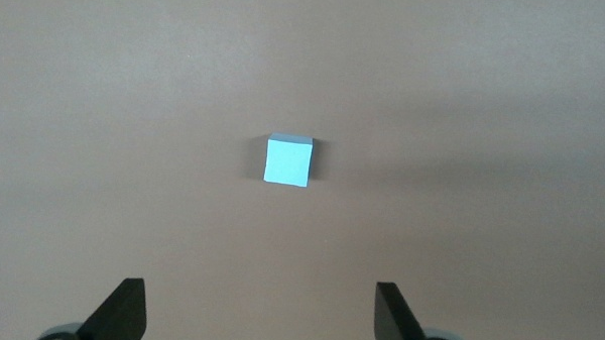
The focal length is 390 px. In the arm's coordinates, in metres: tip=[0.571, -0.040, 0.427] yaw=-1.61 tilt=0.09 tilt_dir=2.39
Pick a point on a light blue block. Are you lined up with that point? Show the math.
Light blue block: pixel (287, 151)
Where the gripper would land: (293, 161)
Error right in the image ≈ -0.008 m
Error up in the image ≈ 0.014 m
Image right, in the arm's axes = (cos(yaw), sin(yaw)) = (cos(-1.61), sin(-1.61)) = (-0.039, -0.999)
Image up, in the arm's axes = (-sin(yaw), cos(yaw)) = (0.999, -0.039)
Move = error right · image right + error up · image up = -0.008 · (-0.039, -0.999) + 0.014 · (0.999, -0.039) = (0.014, 0.007) m
Target = tip + move = (0.571, -0.040) + (0.014, 0.007) = (0.585, -0.033) m
Length of the move = √(0.014² + 0.007²) = 0.016 m
Lined up (within 0.02 m)? 0.016 < 0.02, so yes
